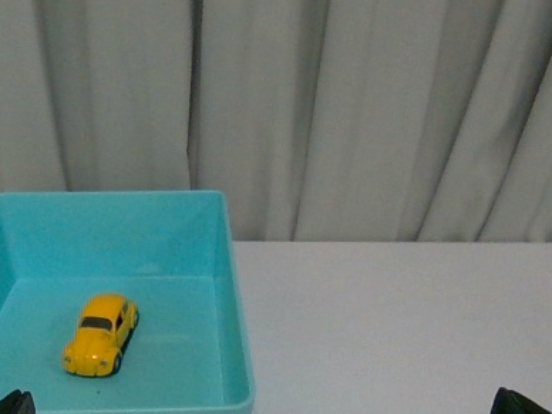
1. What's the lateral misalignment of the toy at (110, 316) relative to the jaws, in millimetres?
87 to the left
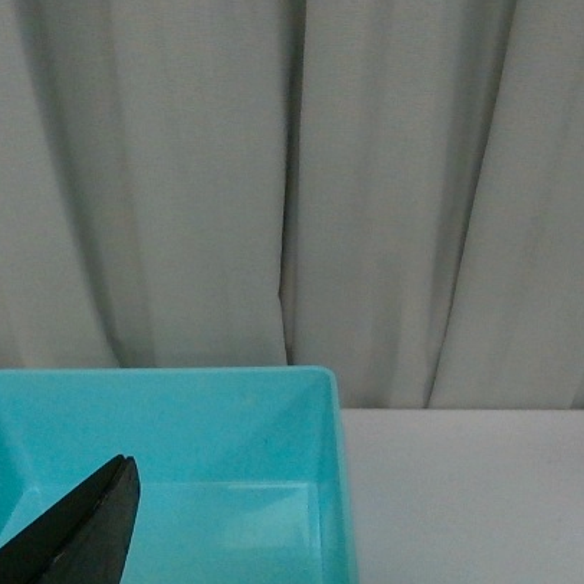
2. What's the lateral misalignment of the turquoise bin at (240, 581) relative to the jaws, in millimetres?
52 to the left
